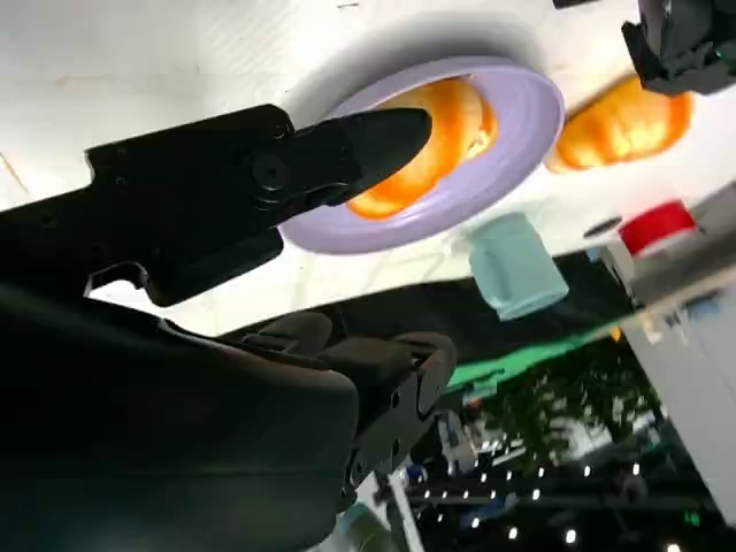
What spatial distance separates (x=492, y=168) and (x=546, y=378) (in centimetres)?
431.4

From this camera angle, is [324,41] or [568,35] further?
[568,35]

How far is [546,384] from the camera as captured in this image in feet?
13.846

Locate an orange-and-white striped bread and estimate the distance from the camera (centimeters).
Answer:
[451,135], 24.1 centimeters

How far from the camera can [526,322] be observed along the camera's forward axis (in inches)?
39.87

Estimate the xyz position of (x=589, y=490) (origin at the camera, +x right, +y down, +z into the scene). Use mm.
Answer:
(2090, 1997, 4227)

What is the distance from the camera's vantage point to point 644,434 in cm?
409.3

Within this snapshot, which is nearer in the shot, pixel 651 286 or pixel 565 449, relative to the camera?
pixel 651 286

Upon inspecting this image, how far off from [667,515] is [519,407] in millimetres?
1521

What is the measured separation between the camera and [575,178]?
0.459 metres

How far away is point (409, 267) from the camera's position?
54.2 cm

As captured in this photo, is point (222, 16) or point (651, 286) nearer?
point (222, 16)

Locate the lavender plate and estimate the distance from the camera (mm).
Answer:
[506, 145], 329 mm

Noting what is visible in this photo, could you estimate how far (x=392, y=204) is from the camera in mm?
271

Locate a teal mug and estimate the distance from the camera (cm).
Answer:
(518, 267), 46.6 cm

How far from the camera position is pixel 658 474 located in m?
4.008

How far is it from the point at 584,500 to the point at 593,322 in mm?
4032

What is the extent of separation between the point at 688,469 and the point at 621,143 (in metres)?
4.738

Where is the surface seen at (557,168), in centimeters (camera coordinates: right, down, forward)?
(15.4, -9.1, 36.7)

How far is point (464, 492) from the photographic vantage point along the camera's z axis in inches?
175.55
